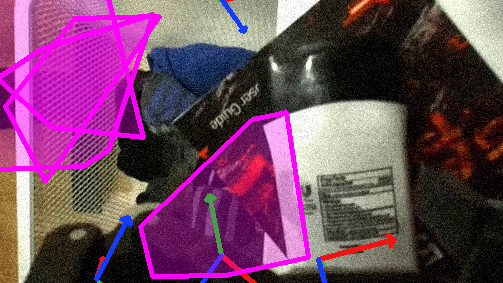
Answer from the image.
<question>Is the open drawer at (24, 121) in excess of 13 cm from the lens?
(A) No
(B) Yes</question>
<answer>(B) Yes</answer>
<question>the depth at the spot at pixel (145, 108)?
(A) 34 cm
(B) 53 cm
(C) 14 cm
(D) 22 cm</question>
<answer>(A) 34 cm</answer>
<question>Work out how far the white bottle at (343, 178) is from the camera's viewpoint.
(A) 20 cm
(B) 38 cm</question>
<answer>(A) 20 cm</answer>
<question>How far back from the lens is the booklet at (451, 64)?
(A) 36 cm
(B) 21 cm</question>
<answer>(B) 21 cm</answer>
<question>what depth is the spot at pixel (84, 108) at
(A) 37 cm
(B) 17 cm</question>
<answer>(A) 37 cm</answer>
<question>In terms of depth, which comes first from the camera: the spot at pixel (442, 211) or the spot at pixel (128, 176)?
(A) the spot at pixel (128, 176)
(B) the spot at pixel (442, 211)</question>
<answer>(B) the spot at pixel (442, 211)</answer>
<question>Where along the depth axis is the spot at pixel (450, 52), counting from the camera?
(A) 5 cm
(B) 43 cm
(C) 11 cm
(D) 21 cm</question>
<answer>(D) 21 cm</answer>
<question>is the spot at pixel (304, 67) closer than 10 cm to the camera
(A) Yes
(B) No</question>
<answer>(B) No</answer>
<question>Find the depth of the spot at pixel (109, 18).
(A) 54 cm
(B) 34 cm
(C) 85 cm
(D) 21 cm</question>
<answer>(B) 34 cm</answer>
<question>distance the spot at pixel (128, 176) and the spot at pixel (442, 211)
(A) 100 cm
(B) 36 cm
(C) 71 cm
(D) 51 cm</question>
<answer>(B) 36 cm</answer>
